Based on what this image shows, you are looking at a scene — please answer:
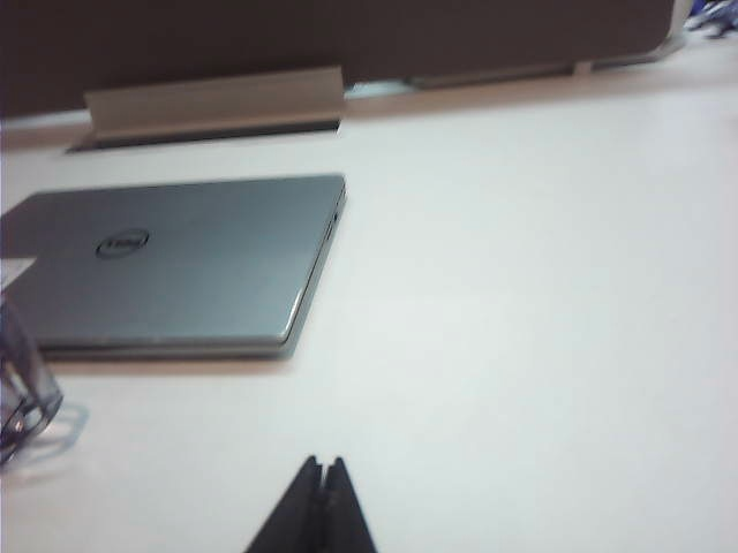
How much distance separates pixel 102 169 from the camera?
63.0cm

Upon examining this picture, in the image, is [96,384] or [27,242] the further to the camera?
[27,242]

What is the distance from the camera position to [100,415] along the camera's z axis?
0.295m

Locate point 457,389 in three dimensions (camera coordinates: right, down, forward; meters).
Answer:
(0.043, 0.061, 0.279)

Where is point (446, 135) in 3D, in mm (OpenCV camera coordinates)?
(80, -156, 587)

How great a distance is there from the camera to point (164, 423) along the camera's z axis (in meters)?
0.285

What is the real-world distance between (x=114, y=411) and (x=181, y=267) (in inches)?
4.56

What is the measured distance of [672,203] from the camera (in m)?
0.410

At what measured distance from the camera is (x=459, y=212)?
1.438 feet

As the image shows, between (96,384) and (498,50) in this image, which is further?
(498,50)

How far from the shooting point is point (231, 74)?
74.1cm

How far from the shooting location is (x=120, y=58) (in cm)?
74.1

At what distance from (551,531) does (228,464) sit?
150mm

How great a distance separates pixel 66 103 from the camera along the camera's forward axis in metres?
0.793

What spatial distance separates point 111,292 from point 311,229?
0.146 meters

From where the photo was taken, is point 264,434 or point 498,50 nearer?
point 264,434

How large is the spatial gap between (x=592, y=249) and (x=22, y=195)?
598 mm
